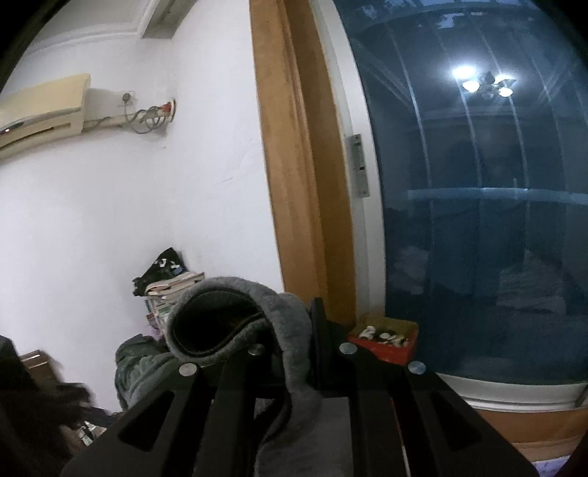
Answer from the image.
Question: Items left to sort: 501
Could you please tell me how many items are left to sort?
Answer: 501 items.

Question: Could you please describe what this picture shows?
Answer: It shows the inside of a room with white walls, a tall dark glass pane, some brown wooden framing, and a grey cloth draped over dark gripper parts in the foreground.

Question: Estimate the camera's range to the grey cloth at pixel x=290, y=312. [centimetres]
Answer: 10.3 cm

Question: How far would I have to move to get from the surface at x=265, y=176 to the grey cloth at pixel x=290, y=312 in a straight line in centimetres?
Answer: 37.5 cm

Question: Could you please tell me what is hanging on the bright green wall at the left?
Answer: The wall at the left is white, not green, and a pale unit with some cables is mounted on it.

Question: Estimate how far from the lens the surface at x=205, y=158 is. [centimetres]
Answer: 58.6 cm

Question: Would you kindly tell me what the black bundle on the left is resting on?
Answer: A stack of papers or magazines.

